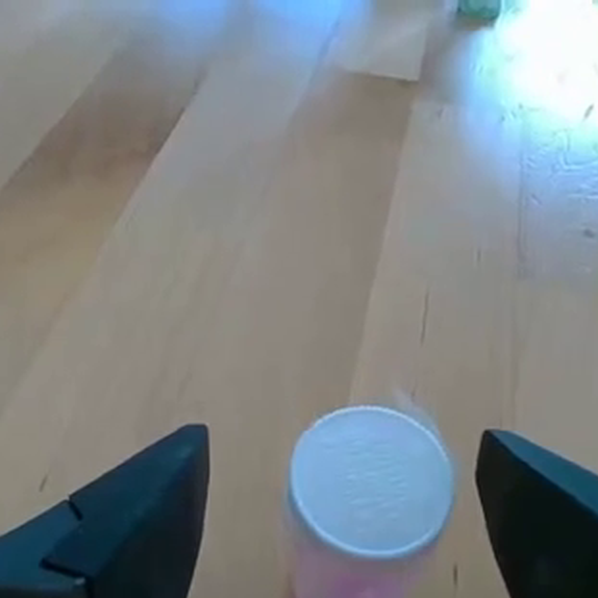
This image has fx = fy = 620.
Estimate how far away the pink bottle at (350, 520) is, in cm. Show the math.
Actual size: about 2.4 cm
Endpoints: (289, 520), (447, 520)
Size in the image = 447 - 289 = 158 px
Distance from the camera = focal length * actual size / size in the image = 620 * 2.4 / 158 = 9.4 cm
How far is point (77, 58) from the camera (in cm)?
29.0
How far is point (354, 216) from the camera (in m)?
0.227
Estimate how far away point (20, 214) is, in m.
0.223
